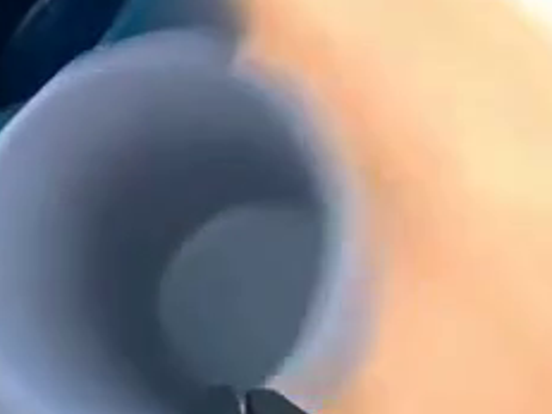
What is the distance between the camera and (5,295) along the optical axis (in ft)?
0.567

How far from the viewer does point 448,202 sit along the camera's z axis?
9.47 inches

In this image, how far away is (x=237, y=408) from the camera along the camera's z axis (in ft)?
0.313

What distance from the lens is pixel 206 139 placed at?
7.78 inches

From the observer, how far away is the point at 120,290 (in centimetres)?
21.5

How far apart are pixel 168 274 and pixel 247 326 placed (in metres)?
0.030

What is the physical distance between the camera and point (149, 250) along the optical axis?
0.227 meters

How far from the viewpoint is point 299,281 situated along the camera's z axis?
0.751ft

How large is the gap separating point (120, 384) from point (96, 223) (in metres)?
0.042

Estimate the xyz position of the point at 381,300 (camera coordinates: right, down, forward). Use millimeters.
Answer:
(31, 29, 239)

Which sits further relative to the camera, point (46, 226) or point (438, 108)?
point (438, 108)

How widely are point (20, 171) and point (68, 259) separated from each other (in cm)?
2.8

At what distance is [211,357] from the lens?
0.764ft

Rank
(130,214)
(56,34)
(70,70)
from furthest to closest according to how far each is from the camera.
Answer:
(56,34) > (130,214) > (70,70)

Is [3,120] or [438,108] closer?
[3,120]

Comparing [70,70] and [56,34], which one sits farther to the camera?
[56,34]

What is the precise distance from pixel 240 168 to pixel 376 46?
2.93 inches

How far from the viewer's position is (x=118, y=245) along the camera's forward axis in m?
0.211

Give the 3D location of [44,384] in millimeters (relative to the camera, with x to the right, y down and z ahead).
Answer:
(-52, 39, 165)

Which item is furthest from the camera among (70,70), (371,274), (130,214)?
(371,274)

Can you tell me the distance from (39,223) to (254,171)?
61 millimetres

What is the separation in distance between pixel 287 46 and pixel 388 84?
1.49 inches

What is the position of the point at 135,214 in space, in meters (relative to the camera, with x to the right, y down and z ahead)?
(-0.039, 0.002, 0.211)
